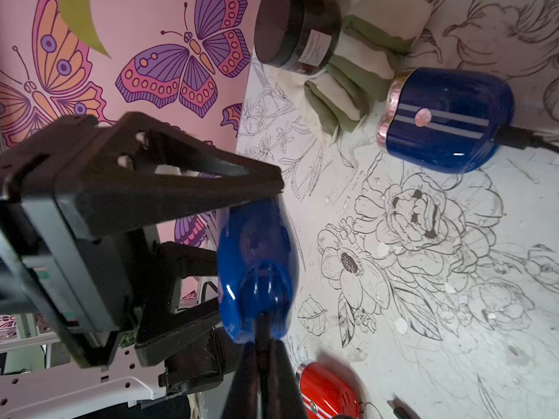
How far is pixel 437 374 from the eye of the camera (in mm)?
201

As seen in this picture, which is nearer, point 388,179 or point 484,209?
point 484,209

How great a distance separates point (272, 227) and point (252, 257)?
15 millimetres

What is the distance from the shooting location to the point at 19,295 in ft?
0.331

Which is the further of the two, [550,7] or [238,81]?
[238,81]

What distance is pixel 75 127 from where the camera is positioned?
10.4 centimetres

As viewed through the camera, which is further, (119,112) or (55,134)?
(119,112)

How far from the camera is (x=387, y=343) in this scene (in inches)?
9.30

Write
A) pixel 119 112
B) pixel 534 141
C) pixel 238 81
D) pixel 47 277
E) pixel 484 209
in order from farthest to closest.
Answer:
pixel 238 81
pixel 119 112
pixel 484 209
pixel 534 141
pixel 47 277

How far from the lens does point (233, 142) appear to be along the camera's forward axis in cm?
60.2

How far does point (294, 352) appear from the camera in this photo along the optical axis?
0.357m

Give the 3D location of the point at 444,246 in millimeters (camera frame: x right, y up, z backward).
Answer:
(114, -24, -195)

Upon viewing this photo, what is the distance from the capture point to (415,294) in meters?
0.214

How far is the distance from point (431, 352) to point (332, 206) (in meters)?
0.142

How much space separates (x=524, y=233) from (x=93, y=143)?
0.218 metres

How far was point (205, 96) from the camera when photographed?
0.525 m

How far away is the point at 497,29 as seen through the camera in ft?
0.544

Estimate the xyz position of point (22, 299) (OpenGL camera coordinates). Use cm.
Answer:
(-10.5, -3.4, -10.2)

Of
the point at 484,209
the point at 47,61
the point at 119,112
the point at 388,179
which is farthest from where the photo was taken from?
the point at 119,112

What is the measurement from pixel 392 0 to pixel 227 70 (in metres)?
0.380

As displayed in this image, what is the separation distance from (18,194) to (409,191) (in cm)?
22.9

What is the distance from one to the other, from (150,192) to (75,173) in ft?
0.071

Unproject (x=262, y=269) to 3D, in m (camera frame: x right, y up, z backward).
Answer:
(-0.007, -0.021, -0.099)
